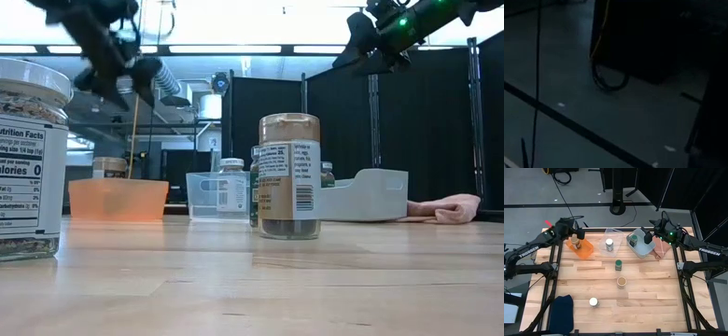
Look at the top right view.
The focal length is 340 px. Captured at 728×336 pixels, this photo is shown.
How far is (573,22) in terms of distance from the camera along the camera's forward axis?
3366 mm

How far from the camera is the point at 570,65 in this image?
2597 millimetres

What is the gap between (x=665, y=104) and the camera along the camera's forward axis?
2308 millimetres

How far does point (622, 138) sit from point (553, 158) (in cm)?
42.6

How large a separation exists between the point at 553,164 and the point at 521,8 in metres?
2.306

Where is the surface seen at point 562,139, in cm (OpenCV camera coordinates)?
(-29.5, 30.6, 184.5)

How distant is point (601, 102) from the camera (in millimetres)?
2213

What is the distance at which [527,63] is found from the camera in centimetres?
253.9

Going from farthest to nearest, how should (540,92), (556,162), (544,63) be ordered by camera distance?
(544,63), (540,92), (556,162)

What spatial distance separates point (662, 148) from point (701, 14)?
112.1cm

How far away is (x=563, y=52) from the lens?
277.9cm

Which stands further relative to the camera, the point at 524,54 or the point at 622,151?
the point at 524,54

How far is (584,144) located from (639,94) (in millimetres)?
674

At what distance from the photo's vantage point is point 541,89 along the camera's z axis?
2.262 metres

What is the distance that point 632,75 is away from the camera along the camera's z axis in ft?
8.476

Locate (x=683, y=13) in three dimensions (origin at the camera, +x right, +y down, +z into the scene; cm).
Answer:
(44.8, -47.9, 245.3)

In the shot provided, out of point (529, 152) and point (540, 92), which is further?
point (540, 92)

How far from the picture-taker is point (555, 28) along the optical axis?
3.191 m

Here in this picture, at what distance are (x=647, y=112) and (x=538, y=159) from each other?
2.651 feet

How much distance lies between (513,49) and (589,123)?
1.098m

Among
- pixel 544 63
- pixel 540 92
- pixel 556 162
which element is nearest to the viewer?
pixel 556 162

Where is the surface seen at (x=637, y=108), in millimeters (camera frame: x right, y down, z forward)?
(132, 162, 2212)

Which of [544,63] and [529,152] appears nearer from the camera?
[529,152]
